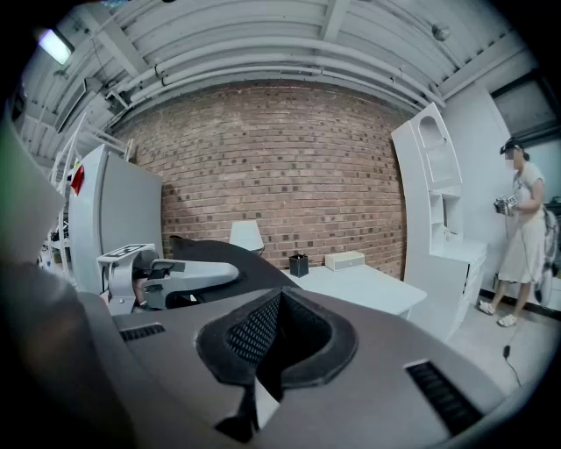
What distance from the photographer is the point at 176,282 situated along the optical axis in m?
0.102

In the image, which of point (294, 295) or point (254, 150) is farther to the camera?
point (254, 150)

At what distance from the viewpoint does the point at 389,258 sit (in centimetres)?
100.5

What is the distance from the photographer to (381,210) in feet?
3.263

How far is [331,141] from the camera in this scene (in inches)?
37.91

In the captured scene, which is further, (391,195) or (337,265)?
(391,195)

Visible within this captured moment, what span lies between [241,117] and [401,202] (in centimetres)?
163.2

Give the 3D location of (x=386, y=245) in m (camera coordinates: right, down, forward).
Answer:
(0.924, 0.193, 1.000)

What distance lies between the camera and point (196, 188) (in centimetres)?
89.8

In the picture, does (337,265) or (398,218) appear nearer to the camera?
(337,265)

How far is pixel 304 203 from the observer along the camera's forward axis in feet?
3.115

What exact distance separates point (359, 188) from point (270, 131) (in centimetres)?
85.5

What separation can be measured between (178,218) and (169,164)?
49.1 centimetres

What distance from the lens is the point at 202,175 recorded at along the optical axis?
900 mm

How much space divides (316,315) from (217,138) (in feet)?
4.066

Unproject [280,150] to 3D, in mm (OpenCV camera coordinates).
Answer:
(-11, -557, 937)

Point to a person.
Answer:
(522, 236)

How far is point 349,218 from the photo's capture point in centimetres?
97.3

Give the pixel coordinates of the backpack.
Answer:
(219, 255)
